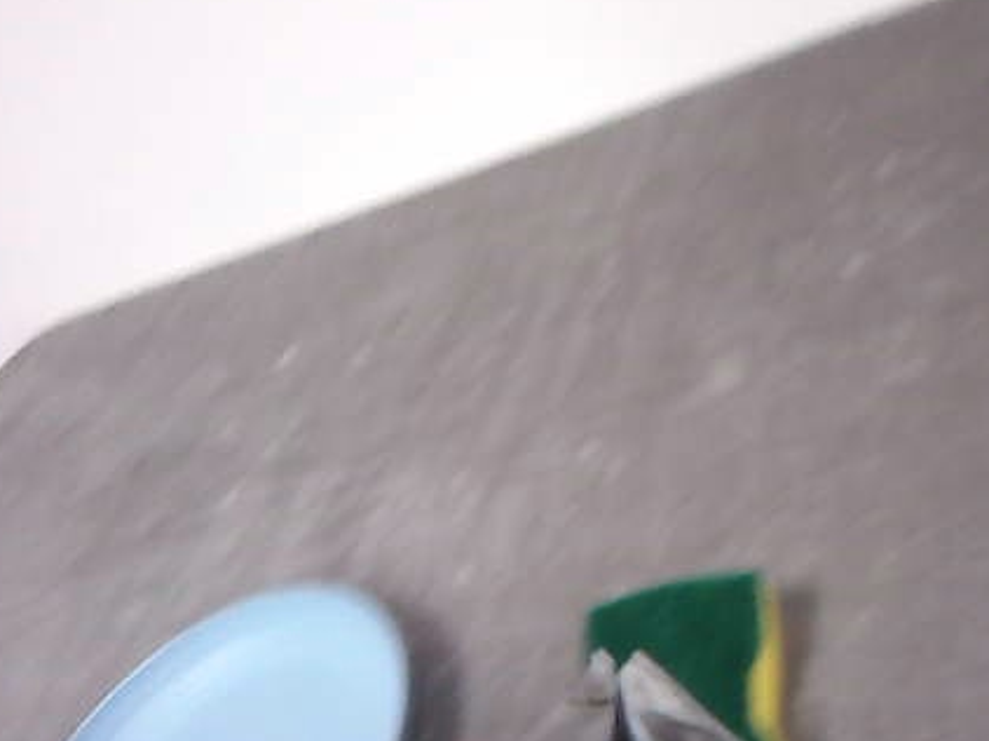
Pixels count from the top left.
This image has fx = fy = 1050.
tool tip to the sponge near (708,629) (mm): 216
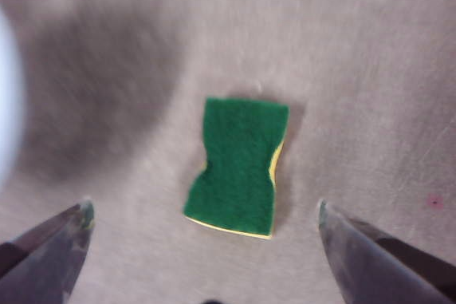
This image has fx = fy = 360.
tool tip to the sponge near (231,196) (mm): 129
